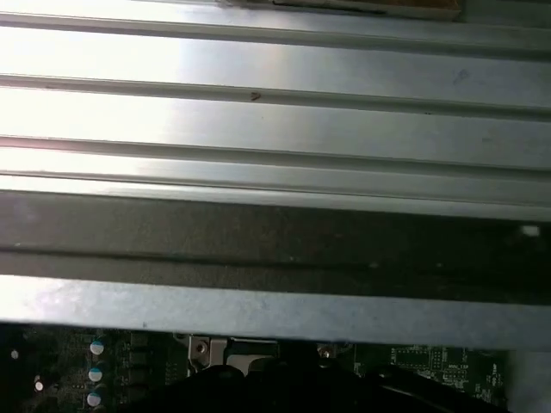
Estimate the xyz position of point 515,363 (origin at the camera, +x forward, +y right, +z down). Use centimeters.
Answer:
(21.2, 15.2, 9.6)

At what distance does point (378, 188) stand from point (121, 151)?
17.0 centimetres

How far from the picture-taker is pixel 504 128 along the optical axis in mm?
223

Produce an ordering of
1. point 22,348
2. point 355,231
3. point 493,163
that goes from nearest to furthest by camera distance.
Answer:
point 355,231
point 22,348
point 493,163

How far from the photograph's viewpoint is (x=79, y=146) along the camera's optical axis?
226 mm

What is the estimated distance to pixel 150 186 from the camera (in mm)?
225

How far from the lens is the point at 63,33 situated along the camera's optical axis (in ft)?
0.72

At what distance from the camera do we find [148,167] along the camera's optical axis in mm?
225

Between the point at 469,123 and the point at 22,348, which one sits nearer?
the point at 22,348

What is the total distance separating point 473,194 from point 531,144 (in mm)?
52

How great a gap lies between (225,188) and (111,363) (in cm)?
12.4

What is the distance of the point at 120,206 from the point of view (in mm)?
46

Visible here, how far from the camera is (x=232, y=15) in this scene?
8.72 inches

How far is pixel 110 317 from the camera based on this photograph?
0.05 meters

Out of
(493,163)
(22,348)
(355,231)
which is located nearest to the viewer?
(355,231)

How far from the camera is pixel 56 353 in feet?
0.64

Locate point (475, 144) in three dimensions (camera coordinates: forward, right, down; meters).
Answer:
(0.222, 0.133, -0.043)

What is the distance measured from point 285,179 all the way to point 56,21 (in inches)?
7.16

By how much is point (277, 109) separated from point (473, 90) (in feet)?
0.42

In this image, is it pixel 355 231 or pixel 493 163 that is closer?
pixel 355 231

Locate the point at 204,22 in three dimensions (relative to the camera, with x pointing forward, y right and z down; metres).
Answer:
(0.221, -0.045, -0.122)

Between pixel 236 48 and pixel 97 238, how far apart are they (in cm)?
20.7

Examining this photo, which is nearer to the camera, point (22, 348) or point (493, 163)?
point (22, 348)
